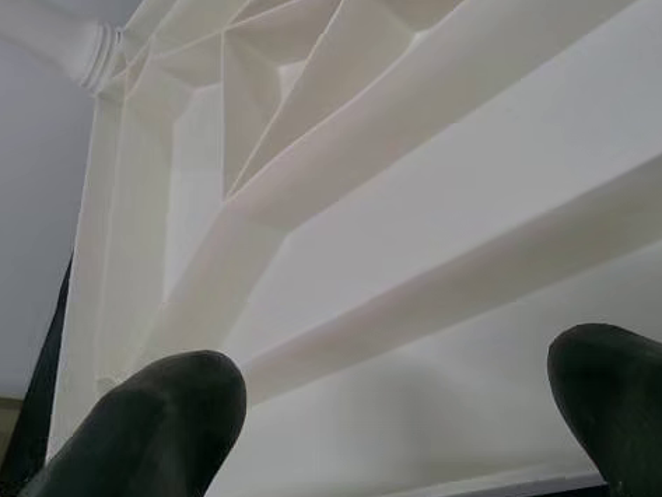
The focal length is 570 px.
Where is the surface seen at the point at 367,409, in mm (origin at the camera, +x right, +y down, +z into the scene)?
(11, 48, 165)

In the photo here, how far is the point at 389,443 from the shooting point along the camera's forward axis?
15.6cm

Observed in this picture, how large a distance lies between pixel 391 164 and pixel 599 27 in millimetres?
68

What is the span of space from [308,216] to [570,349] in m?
0.121

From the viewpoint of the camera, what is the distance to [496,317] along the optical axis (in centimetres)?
14.3

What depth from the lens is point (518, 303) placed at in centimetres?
14.0

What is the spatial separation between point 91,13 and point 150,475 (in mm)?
496

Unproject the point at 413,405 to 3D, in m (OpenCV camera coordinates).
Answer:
(0.023, 0.043, 0.154)

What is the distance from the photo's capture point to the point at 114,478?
62 millimetres

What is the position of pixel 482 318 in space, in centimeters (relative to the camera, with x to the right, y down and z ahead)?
(4.0, 1.8, 14.6)

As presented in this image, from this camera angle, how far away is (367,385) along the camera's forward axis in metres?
0.168

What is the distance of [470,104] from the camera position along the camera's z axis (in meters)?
0.161

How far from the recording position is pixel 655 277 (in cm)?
12.1

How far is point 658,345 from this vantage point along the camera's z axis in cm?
8.1

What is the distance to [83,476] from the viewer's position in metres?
0.061
